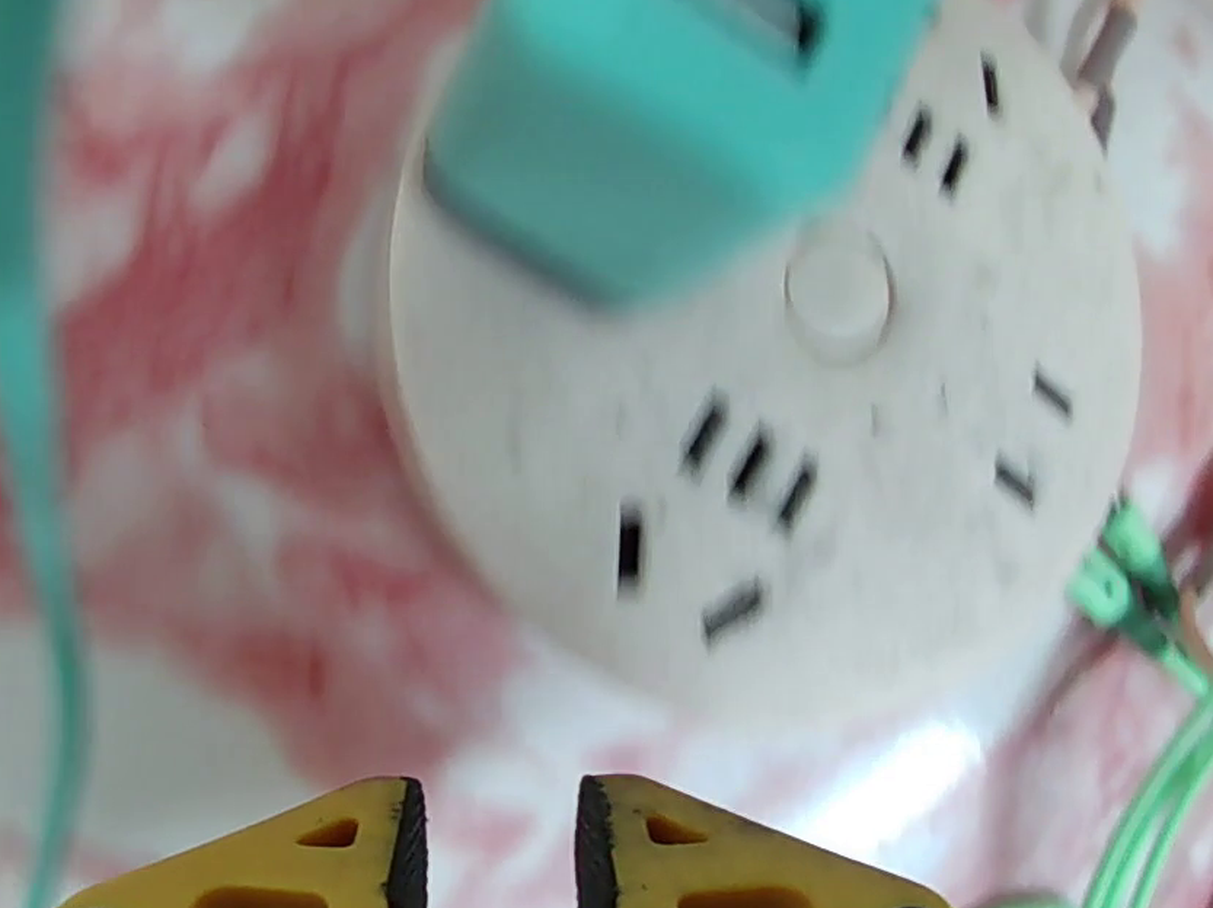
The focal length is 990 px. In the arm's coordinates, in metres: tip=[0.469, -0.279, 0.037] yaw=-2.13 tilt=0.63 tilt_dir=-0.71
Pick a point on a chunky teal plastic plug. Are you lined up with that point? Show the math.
Chunky teal plastic plug: at (696, 32)
Where the gripper would land if lowered straight down: (420, 716)
Offset right in the image: about 0.009 m
Offset up in the image: about 0.057 m
Image right, in the arm's axes = (cos(yaw), sin(yaw)) = (cos(-2.13), sin(-2.13)) = (-0.531, -0.848)
Image up, in the arm's axes = (-sin(yaw), cos(yaw)) = (0.848, -0.531)
Move = offset right * image right + offset up * image up = 0.009 * (-0.531, -0.848) + 0.057 * (0.848, -0.531) = (0.044, -0.038) m
New position = tip + move = (0.469, -0.279) + (0.044, -0.038) = (0.513, -0.317) m
Length of the move = sqrt(0.044^2 + (-0.038)^2) = 0.058 m
Lined up (within 0.02 m)? 0.058 >= 0.02, so no
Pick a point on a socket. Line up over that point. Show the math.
Socket: at (813, 488)
Where the gripper would land if lowered straight down: (420, 716)
Offset right in the image: about 0.039 m
Offset up in the image: about 0.029 m
Image right, in the arm's axes = (cos(yaw), sin(yaw)) = (cos(-2.13), sin(-2.13)) = (-0.531, -0.848)
Image up, in the arm's axes = (-sin(yaw), cos(yaw)) = (0.848, -0.531)
Move = offset right * image right + offset up * image up = 0.039 * (-0.531, -0.848) + 0.029 * (0.848, -0.531) = (0.004, -0.048) m
New position = tip + move = (0.469, -0.279) + (0.004, -0.048) = (0.473, -0.327) m
Length of the move = sqrt(0.004^2 + (-0.048)^2) = 0.048 m
Lined up before moving (within 0.02 m)? 0.048 >= 0.02, so no
